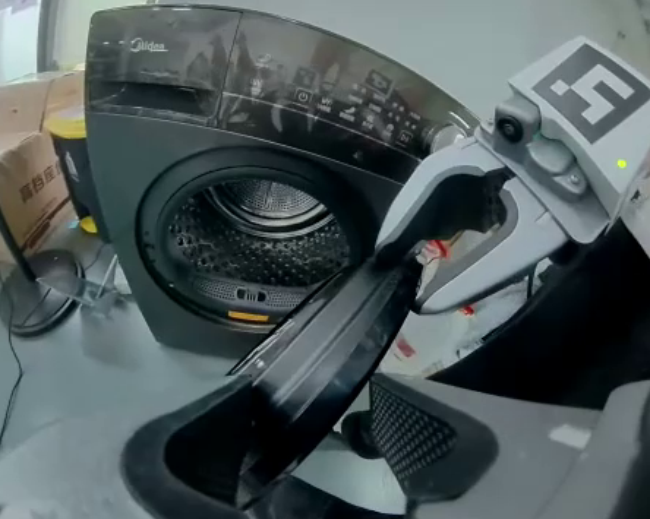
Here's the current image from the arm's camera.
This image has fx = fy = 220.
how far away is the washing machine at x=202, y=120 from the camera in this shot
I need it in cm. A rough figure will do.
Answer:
It's 21 centimeters away.
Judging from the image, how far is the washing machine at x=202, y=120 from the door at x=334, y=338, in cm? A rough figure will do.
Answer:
Just about 26 centimeters.
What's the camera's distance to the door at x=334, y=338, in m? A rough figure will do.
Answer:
Somewhere near 0.10 meters.
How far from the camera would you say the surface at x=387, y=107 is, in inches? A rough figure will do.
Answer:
About 9 inches.
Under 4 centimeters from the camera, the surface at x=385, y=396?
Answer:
no
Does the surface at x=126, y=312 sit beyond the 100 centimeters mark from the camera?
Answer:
no
